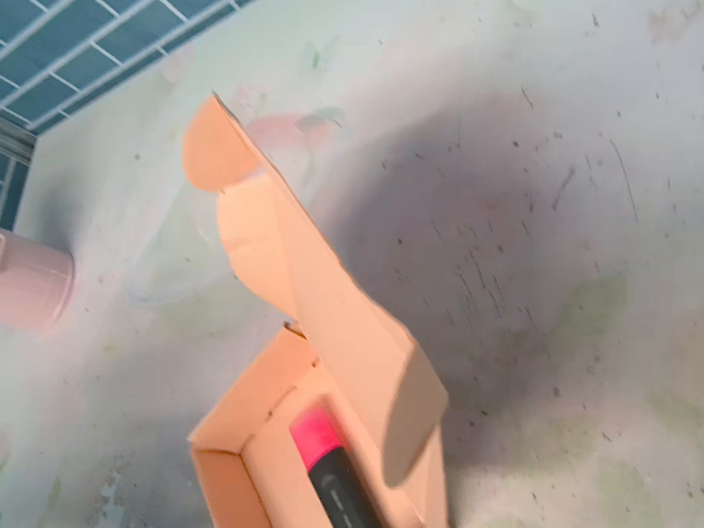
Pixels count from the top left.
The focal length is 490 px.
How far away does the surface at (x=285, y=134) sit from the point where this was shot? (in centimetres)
47.0
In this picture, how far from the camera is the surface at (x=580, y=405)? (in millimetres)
237
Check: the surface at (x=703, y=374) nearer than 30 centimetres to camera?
yes
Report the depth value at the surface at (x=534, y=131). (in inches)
12.2
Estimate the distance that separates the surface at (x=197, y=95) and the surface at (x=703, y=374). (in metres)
0.541
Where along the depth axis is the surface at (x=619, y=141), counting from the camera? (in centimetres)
27.4
